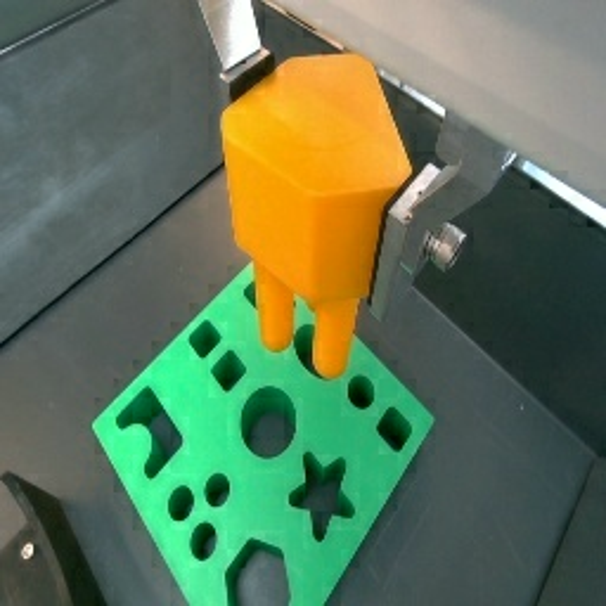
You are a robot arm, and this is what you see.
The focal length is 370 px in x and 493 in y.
1. depth of the board at pixel <226, 415>
(in centimetres) No need to be exact.
35 centimeters.
2. Is pixel <98, 332> at a shallower depth than pixel <588, 398>? Answer yes or no.
No.
3. Is it pixel <129, 543> or pixel <140, 62> that's farther from the camera?
Pixel <140, 62>.
4. Taking depth into account, what's the distance between the board at pixel <226, 415> and pixel <98, 332> (centimetres)? No need to be exact.
21 centimeters.
5. Quick one: depth of pixel <498, 536> (centimetres)? No need to be exact.
35 centimeters.
6. Pixel <401, 252> is how far from the camera (centimetres)? No need to be exact.
11 centimeters.
7. Give the depth of pixel <17, 330> relative to the camera. (in centimetres) No need to be exact.
45 centimeters.
